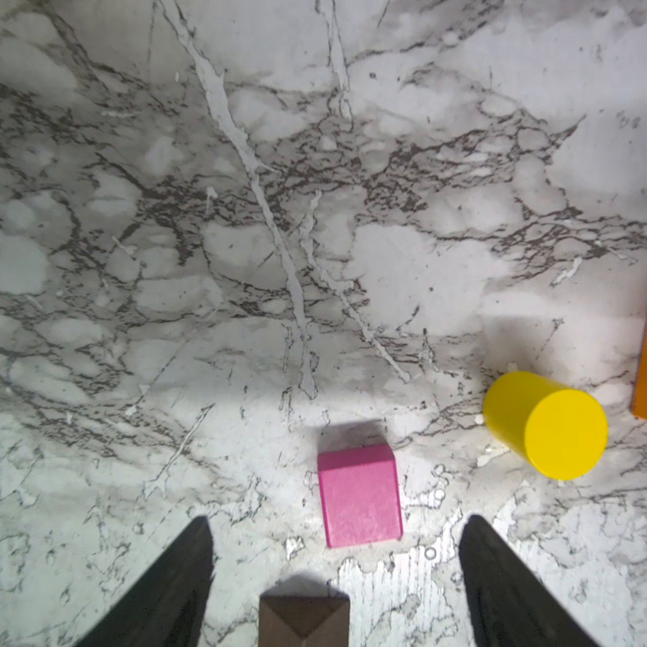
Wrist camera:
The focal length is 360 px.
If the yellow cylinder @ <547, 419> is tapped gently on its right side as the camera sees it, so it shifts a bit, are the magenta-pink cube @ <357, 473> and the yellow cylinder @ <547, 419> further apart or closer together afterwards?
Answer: Closer together.
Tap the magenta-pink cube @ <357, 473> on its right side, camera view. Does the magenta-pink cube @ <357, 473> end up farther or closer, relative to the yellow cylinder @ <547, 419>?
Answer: Farther.
